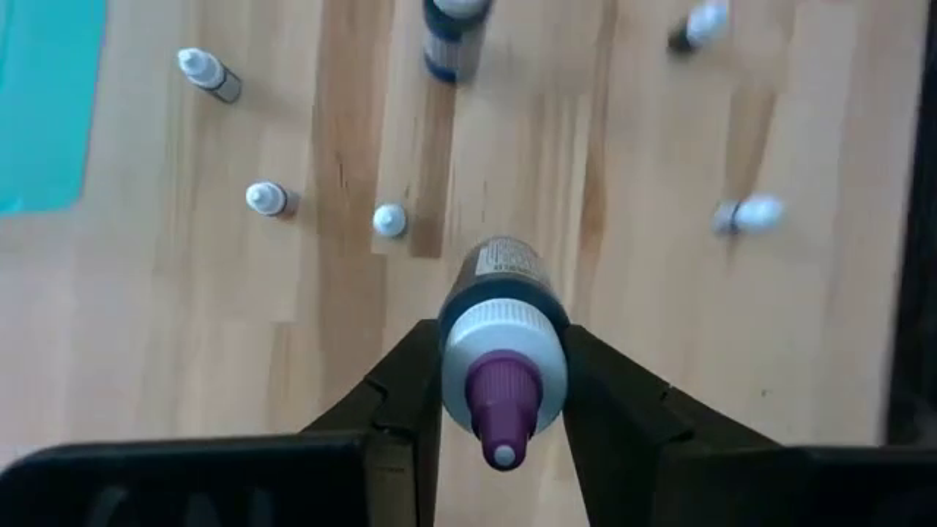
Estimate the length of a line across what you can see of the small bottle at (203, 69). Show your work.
Real size ≈ 4.0 cm
Endpoints: (181, 49), (237, 99)
Apparent size = √((237 − 181)² + (99 − 49)²) = 75 px
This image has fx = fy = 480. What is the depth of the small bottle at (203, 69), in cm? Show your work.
Distance from the camera = focal length × real size ÷ apparent size = 480 × 4.0 ÷ 75 = 25.6 cm
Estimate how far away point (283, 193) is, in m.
0.266
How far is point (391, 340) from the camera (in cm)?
30.0
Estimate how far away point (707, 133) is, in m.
0.312
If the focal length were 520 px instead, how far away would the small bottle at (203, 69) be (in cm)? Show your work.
Distance from the camera = focal length × real size ÷ apparent size = 520 × 4.0 ÷ 75 = 27.7 cm
